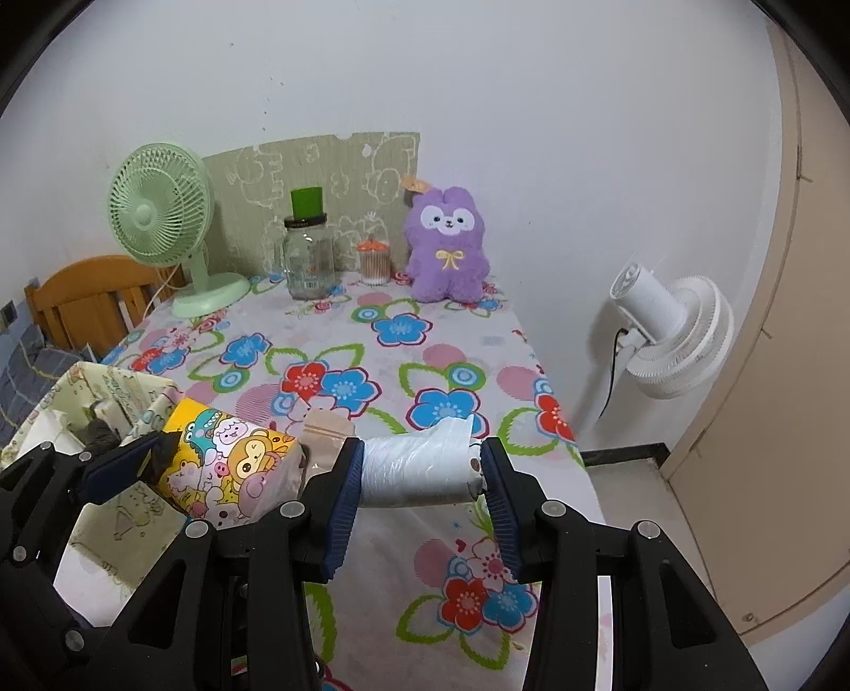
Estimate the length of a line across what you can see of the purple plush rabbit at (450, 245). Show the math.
Real size ~ 11.7 cm
Edges: (411, 247), (482, 244)
Apparent size = sqrt((482 - 411)**2 + (247 - 244)**2) = 71 px
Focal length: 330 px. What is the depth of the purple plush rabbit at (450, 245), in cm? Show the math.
Depth = focal length * real size / apparent size = 330 * 11.7 / 71 = 54.4 cm
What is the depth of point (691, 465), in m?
0.87
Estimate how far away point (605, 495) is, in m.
0.99
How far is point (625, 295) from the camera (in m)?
0.51
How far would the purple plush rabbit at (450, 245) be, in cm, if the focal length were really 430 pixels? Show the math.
Depth = focal length * real size / apparent size = 430 * 11.7 / 71 = 70.9 cm
